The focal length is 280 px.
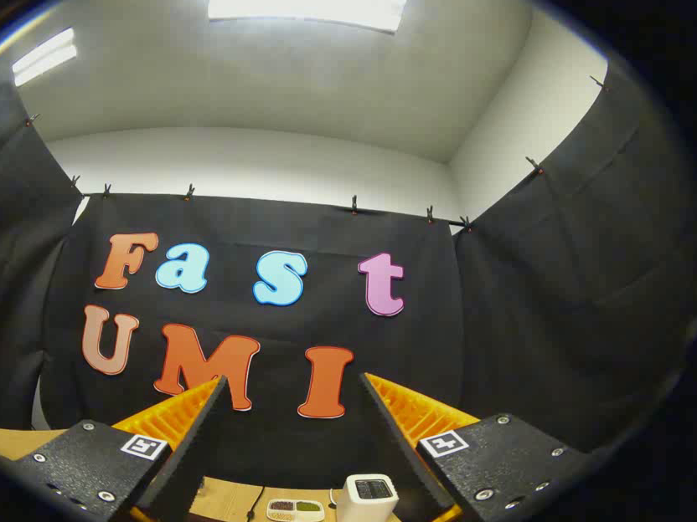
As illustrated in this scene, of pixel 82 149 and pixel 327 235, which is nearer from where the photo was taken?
pixel 327 235

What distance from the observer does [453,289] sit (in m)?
0.967

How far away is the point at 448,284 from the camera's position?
38.23 inches

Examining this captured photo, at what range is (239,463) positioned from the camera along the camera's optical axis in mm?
546

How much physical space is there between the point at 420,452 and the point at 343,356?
748 mm

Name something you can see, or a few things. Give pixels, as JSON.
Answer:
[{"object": "small divided dish", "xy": [296, 509]}, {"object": "black cable", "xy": [251, 513]}]

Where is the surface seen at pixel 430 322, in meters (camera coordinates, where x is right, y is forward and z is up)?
(0.284, 0.887, -0.225)

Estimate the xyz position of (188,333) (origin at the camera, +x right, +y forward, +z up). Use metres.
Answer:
(-0.468, 0.696, -0.244)

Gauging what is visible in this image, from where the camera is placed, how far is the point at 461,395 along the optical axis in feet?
2.647

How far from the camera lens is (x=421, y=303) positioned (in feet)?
2.996

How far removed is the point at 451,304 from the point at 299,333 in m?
0.543

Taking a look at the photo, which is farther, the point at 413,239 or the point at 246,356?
the point at 413,239

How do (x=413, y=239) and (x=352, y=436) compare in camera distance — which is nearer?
(x=352, y=436)

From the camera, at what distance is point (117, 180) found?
4.796ft

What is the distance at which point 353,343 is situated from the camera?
798 millimetres

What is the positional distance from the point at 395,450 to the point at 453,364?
2.935 ft

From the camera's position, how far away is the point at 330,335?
31.16 inches

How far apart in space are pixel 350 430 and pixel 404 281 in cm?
57.4
